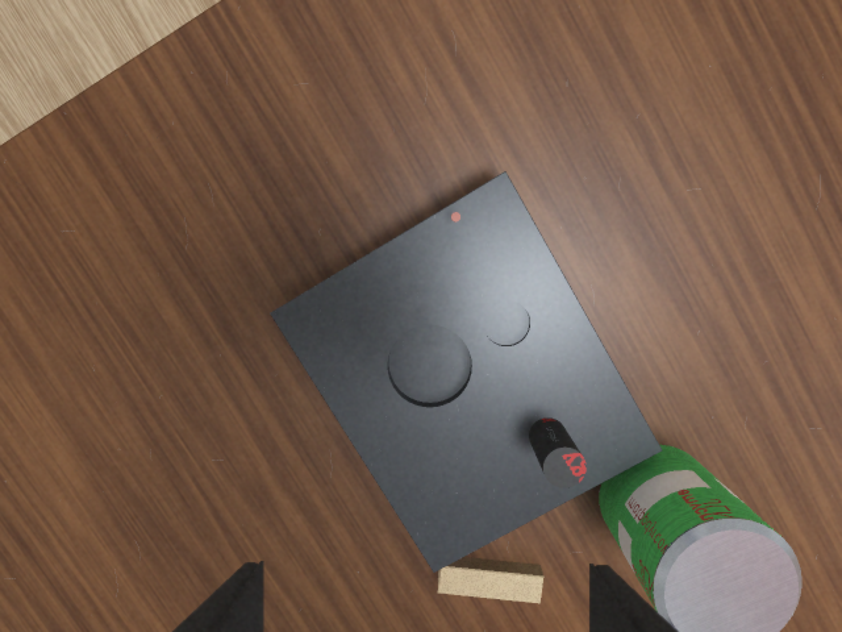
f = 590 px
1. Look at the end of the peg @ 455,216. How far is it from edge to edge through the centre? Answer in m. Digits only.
0.005
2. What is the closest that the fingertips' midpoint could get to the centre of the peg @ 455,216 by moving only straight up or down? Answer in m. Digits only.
0.094
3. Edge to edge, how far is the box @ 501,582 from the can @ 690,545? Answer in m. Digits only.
0.054
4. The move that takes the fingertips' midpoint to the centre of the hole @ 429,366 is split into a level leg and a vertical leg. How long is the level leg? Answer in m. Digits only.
0.005
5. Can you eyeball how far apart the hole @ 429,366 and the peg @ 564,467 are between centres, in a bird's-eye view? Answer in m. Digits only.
0.083
